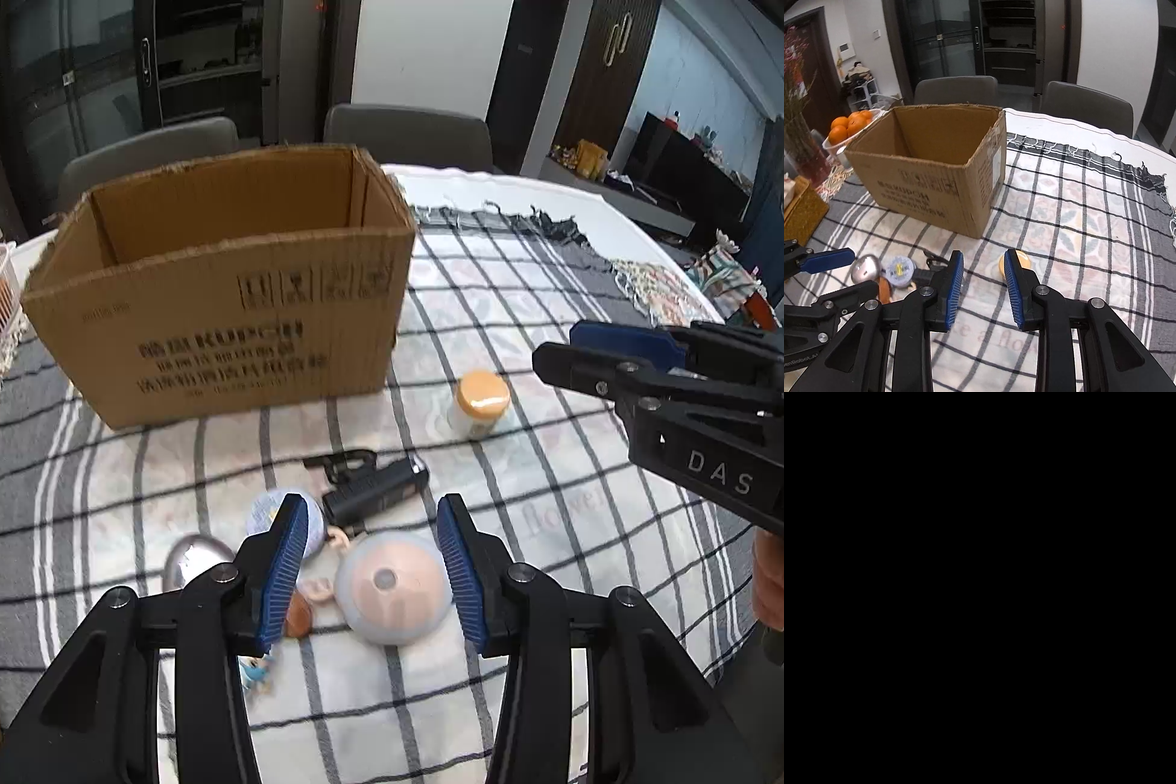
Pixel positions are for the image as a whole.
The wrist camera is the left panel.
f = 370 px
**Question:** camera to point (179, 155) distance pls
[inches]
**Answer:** 18.5 inches.

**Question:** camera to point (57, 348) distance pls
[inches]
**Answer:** 6.1 inches.

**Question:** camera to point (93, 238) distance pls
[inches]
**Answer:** 8.2 inches.

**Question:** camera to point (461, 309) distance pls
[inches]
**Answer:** 14.7 inches.

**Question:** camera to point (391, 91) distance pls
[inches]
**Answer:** 42.4 inches.

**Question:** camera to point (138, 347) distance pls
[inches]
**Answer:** 7.1 inches.

